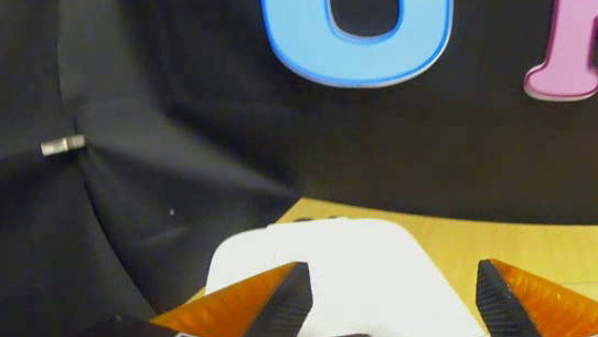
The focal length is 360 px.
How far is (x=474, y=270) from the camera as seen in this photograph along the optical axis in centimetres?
54.1

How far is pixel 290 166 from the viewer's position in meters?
0.731

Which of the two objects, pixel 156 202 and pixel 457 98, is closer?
pixel 457 98

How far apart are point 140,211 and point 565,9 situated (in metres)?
0.934

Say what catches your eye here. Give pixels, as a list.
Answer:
- white rice cooker (363, 299)

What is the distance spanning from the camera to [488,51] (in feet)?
1.345

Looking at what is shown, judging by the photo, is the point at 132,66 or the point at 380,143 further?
the point at 132,66

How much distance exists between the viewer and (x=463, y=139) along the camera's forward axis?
0.524 m

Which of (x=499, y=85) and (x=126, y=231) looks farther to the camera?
(x=126, y=231)

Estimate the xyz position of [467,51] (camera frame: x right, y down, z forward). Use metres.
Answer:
(0.231, -0.184, 0.425)

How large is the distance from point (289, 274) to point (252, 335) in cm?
4.9

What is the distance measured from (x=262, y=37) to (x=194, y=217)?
53.6cm

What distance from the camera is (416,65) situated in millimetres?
467

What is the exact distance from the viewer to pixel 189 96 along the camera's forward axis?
72.3 centimetres

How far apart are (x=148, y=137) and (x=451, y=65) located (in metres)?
0.655

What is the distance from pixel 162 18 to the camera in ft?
2.051

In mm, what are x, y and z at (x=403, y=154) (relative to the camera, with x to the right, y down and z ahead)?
(180, -27, 595)

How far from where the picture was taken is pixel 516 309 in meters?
0.094
